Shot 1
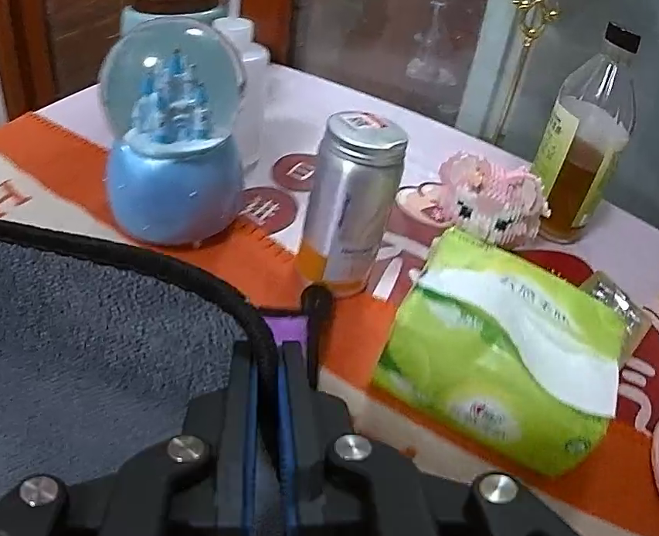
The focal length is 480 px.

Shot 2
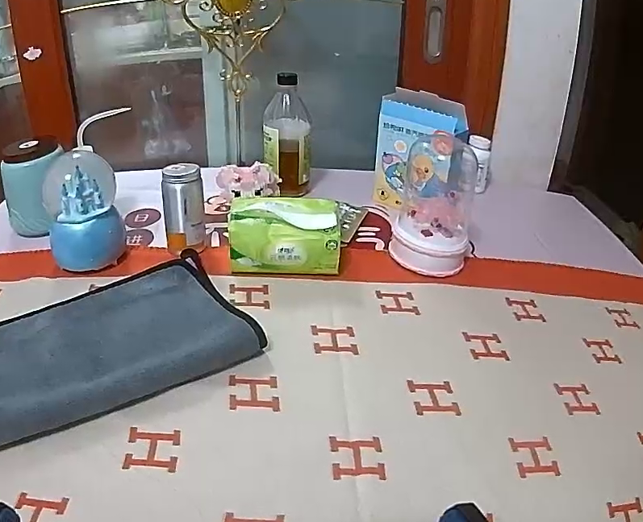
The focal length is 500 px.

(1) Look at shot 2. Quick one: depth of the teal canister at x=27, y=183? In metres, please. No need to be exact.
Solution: about 0.62 metres
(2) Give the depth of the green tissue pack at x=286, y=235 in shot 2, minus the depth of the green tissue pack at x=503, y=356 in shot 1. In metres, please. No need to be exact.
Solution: 0.36 metres
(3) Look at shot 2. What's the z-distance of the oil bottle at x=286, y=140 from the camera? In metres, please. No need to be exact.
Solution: about 0.76 metres
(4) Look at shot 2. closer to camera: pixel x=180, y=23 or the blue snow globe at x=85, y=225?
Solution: the blue snow globe at x=85, y=225
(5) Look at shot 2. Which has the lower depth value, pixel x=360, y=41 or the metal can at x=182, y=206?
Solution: the metal can at x=182, y=206
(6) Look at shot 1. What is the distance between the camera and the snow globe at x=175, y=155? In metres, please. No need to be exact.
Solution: about 0.28 metres
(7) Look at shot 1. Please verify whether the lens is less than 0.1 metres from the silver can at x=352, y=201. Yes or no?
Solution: no
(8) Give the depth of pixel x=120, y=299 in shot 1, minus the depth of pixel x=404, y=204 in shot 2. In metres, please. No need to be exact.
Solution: -0.52 metres
